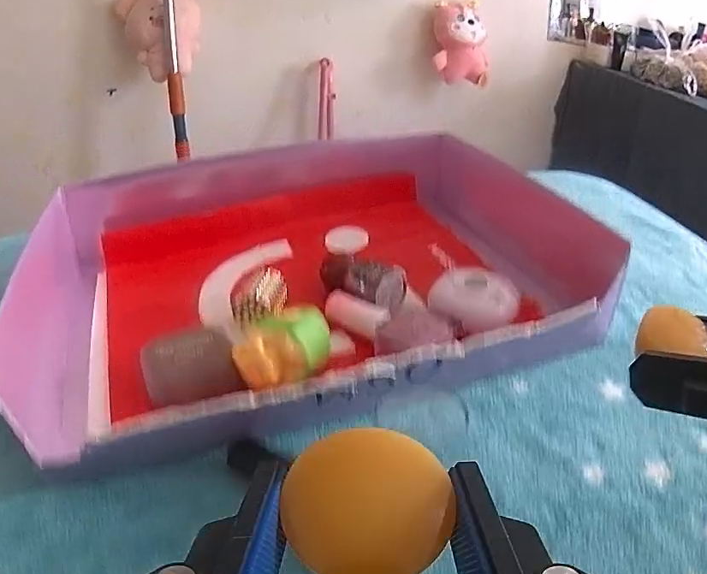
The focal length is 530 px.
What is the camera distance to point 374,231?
40.0cm

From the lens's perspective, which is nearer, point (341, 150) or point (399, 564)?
point (399, 564)

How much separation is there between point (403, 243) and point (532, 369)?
0.148m

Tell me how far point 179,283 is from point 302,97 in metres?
1.054

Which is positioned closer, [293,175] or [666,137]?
[293,175]

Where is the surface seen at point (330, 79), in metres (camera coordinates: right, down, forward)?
(-0.057, -0.513, 1.232)

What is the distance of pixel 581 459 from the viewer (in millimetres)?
215

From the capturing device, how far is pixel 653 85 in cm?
118.1

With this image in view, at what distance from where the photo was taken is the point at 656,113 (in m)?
1.134

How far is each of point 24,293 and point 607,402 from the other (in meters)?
0.304

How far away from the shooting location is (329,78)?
1226mm

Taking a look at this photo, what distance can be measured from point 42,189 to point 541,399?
1329 mm

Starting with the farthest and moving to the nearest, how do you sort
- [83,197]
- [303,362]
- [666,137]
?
[666,137]
[83,197]
[303,362]

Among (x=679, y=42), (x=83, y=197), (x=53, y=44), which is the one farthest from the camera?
(x=679, y=42)

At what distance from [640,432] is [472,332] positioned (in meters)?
0.105

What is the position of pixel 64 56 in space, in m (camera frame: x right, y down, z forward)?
(-0.683, -0.568, 1.041)

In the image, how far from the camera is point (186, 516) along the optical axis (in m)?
0.191

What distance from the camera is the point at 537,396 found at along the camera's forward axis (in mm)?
252

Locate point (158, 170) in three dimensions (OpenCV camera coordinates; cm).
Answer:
(-13.9, -8.5, 35.5)

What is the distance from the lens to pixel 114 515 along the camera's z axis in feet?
0.620

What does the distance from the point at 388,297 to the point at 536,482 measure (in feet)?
0.448

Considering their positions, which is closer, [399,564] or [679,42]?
[399,564]

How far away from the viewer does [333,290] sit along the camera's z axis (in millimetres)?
321
